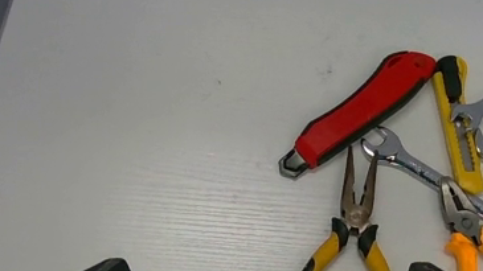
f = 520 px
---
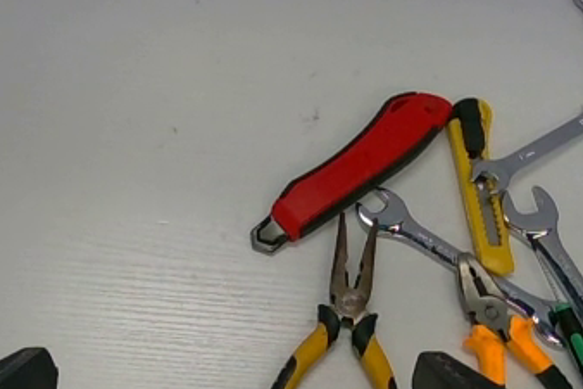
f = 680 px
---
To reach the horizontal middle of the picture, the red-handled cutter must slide left.
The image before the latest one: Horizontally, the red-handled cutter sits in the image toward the right.
